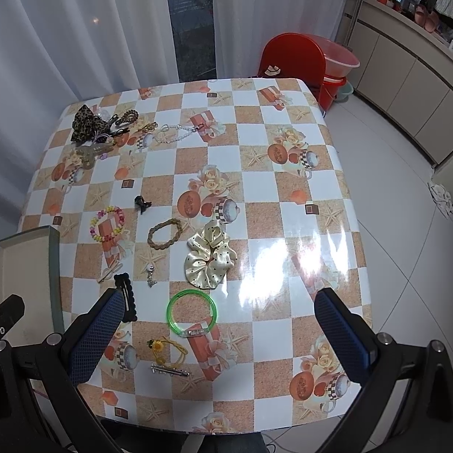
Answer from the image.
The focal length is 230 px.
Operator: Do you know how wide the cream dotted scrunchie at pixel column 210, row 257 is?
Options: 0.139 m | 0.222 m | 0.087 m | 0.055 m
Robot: 0.087 m
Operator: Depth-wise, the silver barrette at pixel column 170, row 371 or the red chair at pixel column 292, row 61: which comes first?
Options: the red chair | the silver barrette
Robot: the silver barrette
